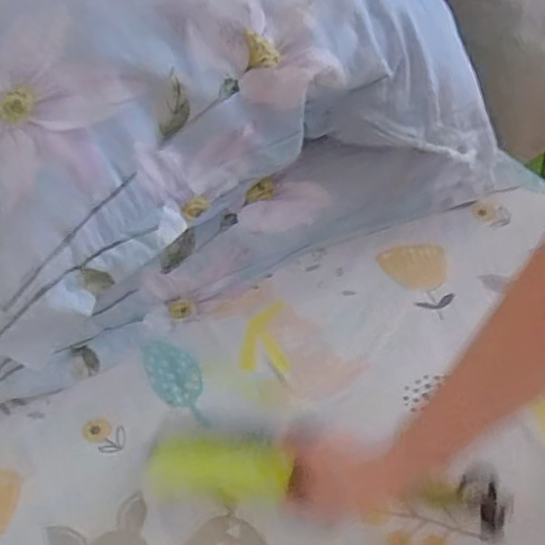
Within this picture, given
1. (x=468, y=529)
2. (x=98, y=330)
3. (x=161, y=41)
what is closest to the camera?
(x=468, y=529)

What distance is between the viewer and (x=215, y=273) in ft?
2.318

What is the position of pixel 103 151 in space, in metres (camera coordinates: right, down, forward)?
(-0.158, -0.112, 0.580)

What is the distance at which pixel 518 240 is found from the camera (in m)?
0.755

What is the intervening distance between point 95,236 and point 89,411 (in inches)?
8.24

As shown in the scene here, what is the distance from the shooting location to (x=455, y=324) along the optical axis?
26.84 inches

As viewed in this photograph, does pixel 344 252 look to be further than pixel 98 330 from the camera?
Yes

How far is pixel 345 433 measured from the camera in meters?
0.599

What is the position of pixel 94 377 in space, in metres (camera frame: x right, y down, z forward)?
(-0.205, 0.125, 0.683)

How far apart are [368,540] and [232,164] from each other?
15.68 inches

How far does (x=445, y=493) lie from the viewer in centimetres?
54.0

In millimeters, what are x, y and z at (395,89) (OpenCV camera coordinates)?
(138, -198, 657)

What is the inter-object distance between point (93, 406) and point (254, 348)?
194mm

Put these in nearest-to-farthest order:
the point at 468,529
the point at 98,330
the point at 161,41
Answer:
1. the point at 468,529
2. the point at 161,41
3. the point at 98,330

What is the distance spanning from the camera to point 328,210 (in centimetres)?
76.1

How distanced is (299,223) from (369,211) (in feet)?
0.344

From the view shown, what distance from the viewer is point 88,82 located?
0.591 m

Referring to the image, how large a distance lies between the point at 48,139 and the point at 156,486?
1.160 ft

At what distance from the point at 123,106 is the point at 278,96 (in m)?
0.151

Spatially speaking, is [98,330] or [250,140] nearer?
[250,140]

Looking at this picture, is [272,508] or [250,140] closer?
[272,508]

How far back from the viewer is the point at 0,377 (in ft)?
2.100

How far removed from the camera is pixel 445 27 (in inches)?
27.44
